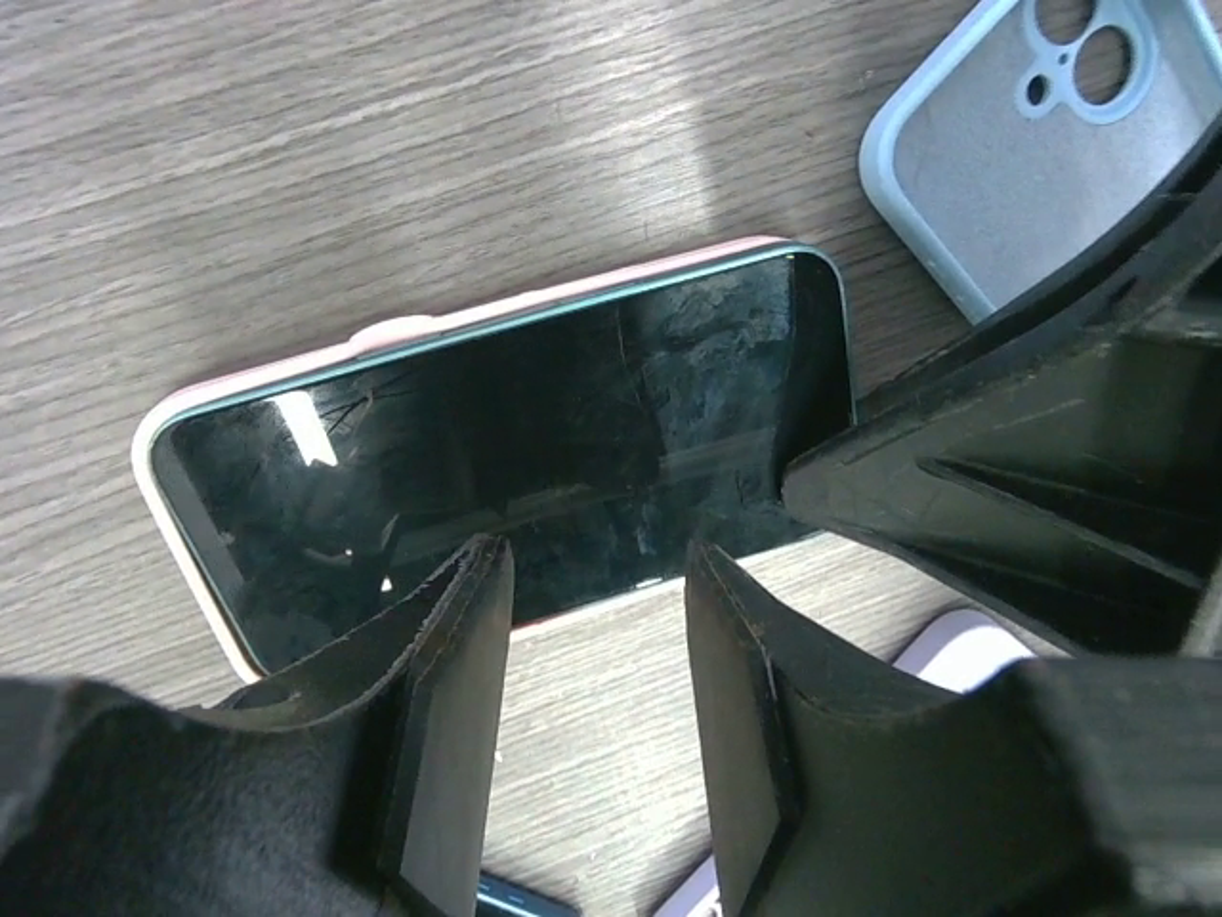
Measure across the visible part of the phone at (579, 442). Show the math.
True size ≈ 15.1 cm
Edges: (167, 537), (850, 381)
Size in the image = sqrt((850 - 167)^2 + (537 - 381)^2) = 701 px
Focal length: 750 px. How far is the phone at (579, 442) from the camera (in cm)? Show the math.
Depth = focal length * true size / size in the image = 750 * 15.1 / 701 = 16.2 cm
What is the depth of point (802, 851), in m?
0.07
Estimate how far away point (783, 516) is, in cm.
18.3
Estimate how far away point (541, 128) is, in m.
0.15
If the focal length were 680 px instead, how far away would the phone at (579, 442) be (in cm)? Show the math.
Depth = focal length * true size / size in the image = 680 * 15.1 / 701 = 14.6 cm
